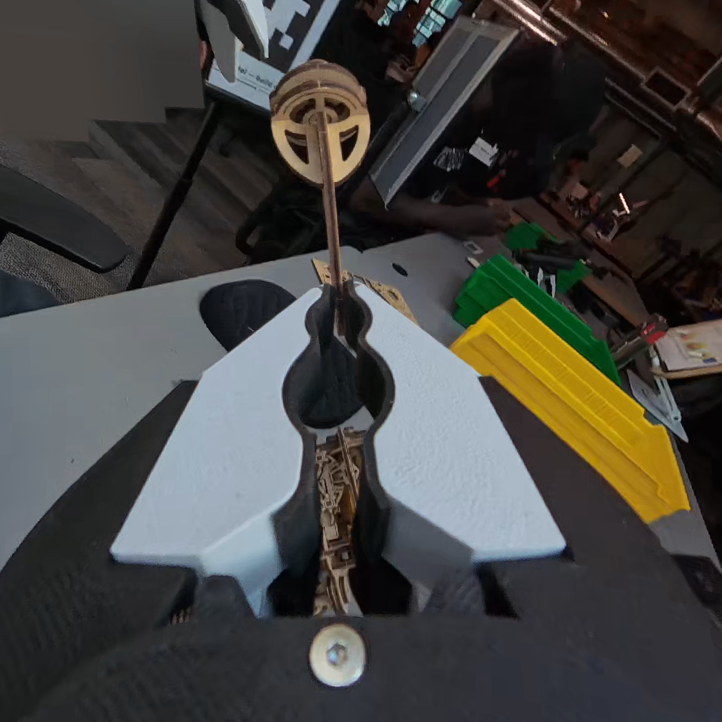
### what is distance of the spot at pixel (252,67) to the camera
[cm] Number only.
76.6

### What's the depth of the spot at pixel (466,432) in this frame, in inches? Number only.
3.3

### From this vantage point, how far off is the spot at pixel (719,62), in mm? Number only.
2088

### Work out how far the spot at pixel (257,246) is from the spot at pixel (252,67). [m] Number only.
0.664

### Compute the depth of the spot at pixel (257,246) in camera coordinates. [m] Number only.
1.400

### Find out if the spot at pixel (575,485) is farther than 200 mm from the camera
No.

